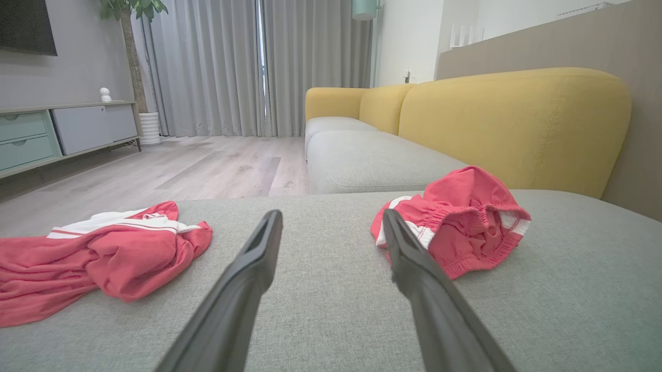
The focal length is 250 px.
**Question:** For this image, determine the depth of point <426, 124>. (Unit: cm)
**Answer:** That's 133.8 centimetres.

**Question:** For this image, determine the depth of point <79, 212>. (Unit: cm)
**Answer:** Estimated at 124.7 centimetres.

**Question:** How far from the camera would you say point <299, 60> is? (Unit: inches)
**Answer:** 132.0 inches or so.

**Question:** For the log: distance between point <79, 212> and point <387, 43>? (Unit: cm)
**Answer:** The distance is about 301.5 centimetres.

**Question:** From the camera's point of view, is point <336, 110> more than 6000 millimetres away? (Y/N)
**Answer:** N

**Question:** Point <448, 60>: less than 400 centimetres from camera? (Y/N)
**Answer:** Y

